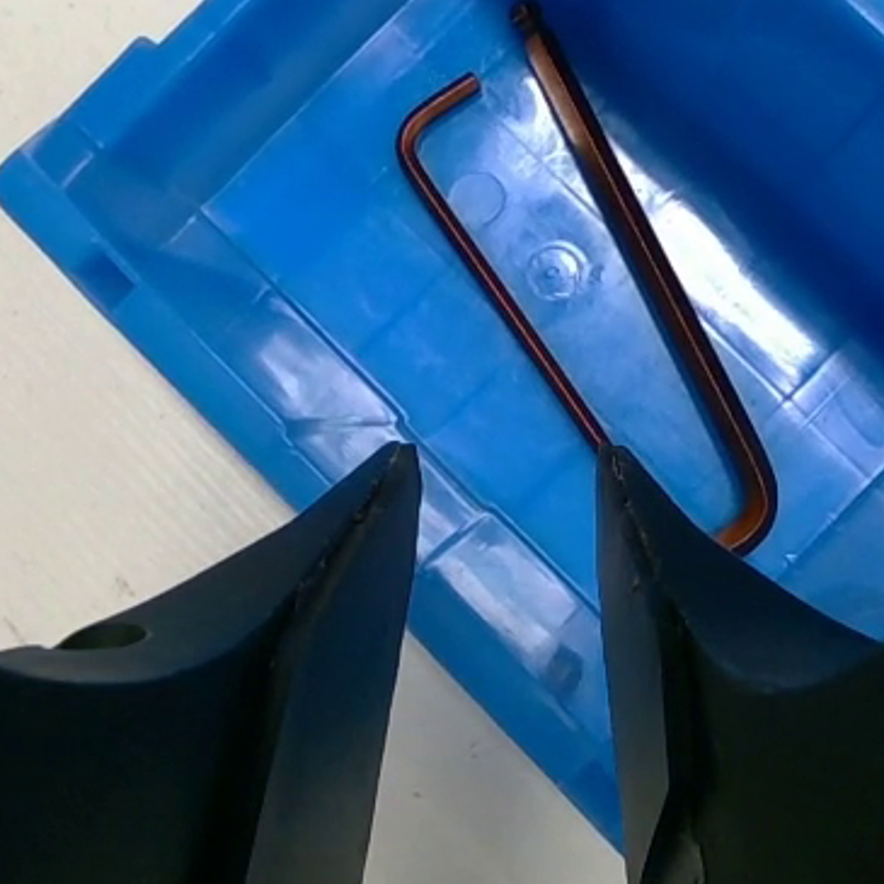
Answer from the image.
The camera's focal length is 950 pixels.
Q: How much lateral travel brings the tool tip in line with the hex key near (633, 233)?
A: About 31 mm to the right, I think.
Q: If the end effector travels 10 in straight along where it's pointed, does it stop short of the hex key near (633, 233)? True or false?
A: false
